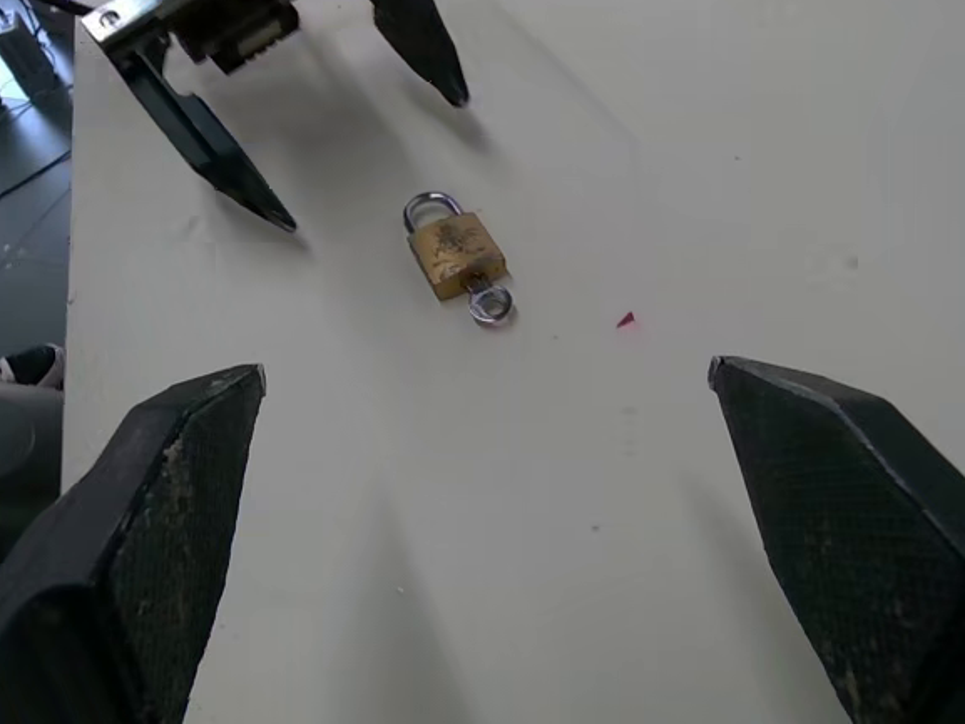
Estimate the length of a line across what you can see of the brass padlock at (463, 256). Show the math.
True size ~ 2.3 cm
Endpoints: (427, 276), (492, 241)
Size in pixels = sqrt((492 - 427)**2 + (276 - 241)**2) = 74 px
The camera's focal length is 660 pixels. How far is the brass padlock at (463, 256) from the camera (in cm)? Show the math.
Distance = focal length * true size / size in pixels = 660 * 2.3 / 74 = 20.5 cm
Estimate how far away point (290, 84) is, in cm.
27.7
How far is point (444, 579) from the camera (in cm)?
15.4
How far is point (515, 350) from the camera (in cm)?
19.0
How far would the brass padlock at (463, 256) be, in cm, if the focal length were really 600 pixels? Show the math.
Distance = focal length * true size / size in pixels = 600 * 2.3 / 74 = 18.6 cm
